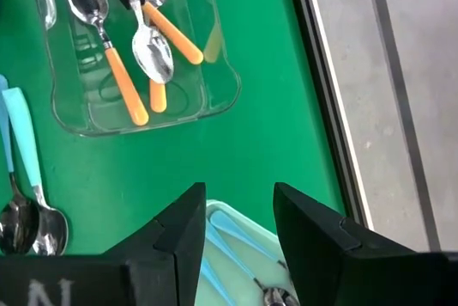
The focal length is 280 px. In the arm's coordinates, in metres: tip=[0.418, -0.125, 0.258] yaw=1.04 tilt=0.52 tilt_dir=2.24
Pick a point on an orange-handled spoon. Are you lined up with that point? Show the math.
Orange-handled spoon: pixel (176, 36)
Going straight down, the gripper lands at: (187, 187)
Error right in the picture ≈ -0.020 m
Error up in the picture ≈ 0.182 m
Picture right, in the arm's axes = (cos(yaw), sin(yaw)) = (cos(1.04), sin(1.04)) = (0.506, 0.862)
Picture up, in the arm's axes = (-sin(yaw), cos(yaw)) = (-0.862, 0.506)
Move = error right × picture right + error up × picture up = -0.020 × (0.506, 0.862) + 0.182 × (-0.862, 0.506) = (-0.167, 0.075) m
Target = tip + move = (0.418, -0.125) + (-0.167, 0.075) = (0.251, -0.050) m
Distance to move = √((-0.167)² + 0.075²) = 0.183 m
Lined up (within 0.02 m)? 0.183 ≥ 0.02, so no
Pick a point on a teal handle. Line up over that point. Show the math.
Teal handle: pixel (14, 99)
Going straight down, the gripper lands at: (187, 187)
Error right in the picture ≈ -0.194 m
Error up in the picture ≈ 0.096 m
Picture right, in the arm's axes = (cos(yaw), sin(yaw)) = (cos(1.04), sin(1.04)) = (0.506, 0.862)
Picture up, in the arm's axes = (-sin(yaw), cos(yaw)) = (-0.862, 0.506)
Move = error right × picture right + error up × picture up = -0.194 × (0.506, 0.862) + 0.096 × (-0.862, 0.506) = (-0.181, -0.119) m
Target = tip + move = (0.418, -0.125) + (-0.181, -0.119) = (0.237, -0.244) m
Distance to move = √((-0.181)² + (-0.119)²) = 0.217 m
Already lined up (within 0.02 m)? 0.217 ≥ 0.02, so no
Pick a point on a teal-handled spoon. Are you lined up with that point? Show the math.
Teal-handled spoon: pixel (52, 235)
Going straight down, the gripper lands at: (187, 187)
Error right in the picture ≈ -0.148 m
Error up in the picture ≈ -0.052 m
Picture right, in the arm's axes = (cos(yaw), sin(yaw)) = (cos(1.04), sin(1.04)) = (0.506, 0.862)
Picture up, in the arm's axes = (-sin(yaw), cos(yaw)) = (-0.862, 0.506)
Move = error right × picture right + error up × picture up = -0.148 × (0.506, 0.862) + (-0.052) × (-0.862, 0.506) = (-0.030, -0.154) m
Target = tip + move = (0.418, -0.125) + (-0.030, -0.154) = (0.388, -0.279) m
Distance to move = √((-0.030)² + (-0.154)²) = 0.157 m
Lined up (within 0.02 m)? 0.157 ≥ 0.02, so no
